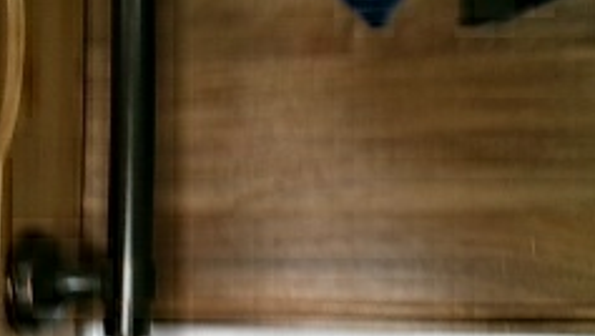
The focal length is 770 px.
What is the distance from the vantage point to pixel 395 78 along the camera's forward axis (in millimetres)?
412

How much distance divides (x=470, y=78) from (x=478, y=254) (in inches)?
3.58

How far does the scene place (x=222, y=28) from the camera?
429mm

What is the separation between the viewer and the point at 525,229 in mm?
391

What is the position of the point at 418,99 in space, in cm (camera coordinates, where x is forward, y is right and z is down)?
(40.9, 6.3, -3.6)

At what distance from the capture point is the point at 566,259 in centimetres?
38.7

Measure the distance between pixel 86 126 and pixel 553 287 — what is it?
0.262 m

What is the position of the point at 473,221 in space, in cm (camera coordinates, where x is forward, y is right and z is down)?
(39.5, 8.9, 2.7)

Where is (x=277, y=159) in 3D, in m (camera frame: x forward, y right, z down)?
(0.414, -0.011, -0.005)

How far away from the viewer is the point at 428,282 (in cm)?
39.3

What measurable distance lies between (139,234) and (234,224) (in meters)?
0.074

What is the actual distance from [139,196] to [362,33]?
0.501 feet

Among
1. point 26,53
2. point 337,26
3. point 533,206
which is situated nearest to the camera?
point 26,53

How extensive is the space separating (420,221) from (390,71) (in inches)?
3.20

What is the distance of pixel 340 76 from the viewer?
1.367ft

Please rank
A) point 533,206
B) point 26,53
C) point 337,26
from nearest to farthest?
point 26,53 → point 533,206 → point 337,26

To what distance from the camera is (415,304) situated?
0.393m

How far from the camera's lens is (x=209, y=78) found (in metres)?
0.426

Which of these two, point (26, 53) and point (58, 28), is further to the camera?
point (58, 28)

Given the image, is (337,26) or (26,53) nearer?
(26,53)

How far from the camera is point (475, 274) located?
1.283 feet

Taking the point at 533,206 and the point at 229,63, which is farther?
the point at 229,63

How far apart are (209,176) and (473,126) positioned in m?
0.141
